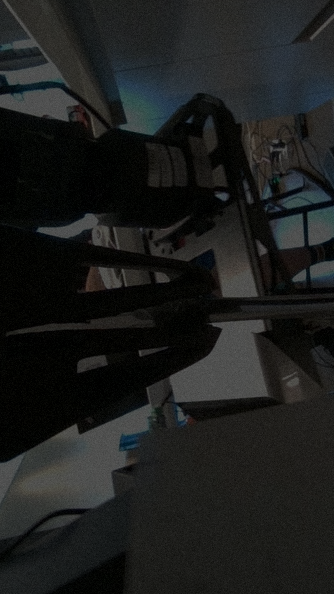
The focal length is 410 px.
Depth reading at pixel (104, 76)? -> Approximately 70.0cm.
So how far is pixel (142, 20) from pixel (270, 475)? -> Approximately 54.1cm.
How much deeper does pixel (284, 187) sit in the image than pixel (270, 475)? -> Approximately 176.7cm.
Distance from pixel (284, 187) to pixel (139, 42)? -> Approximately 148.0cm.
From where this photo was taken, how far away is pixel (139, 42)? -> Approximately 56.6cm.
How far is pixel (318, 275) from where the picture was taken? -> Approximately 155.8cm.
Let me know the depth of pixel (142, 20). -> Approximately 49.8cm.
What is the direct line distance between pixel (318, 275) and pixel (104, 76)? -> Approximately 113.8cm.
